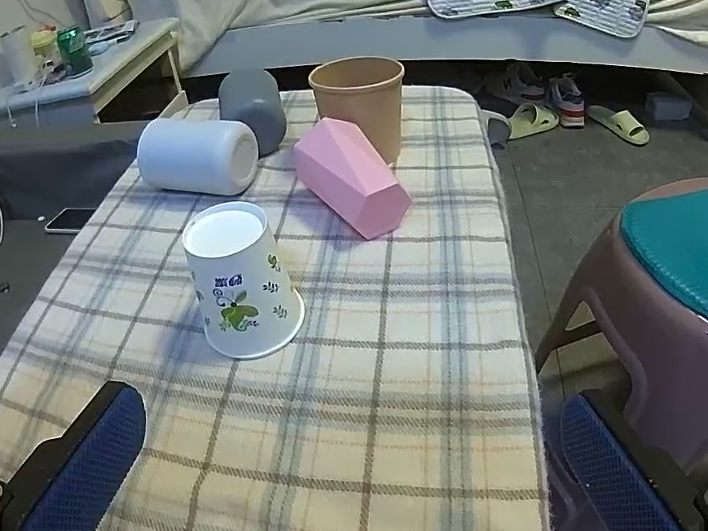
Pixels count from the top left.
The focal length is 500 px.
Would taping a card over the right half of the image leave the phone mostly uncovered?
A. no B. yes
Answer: B.
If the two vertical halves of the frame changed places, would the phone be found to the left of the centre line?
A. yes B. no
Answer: B.
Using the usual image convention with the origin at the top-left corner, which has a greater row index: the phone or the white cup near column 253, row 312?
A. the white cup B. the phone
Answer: A.
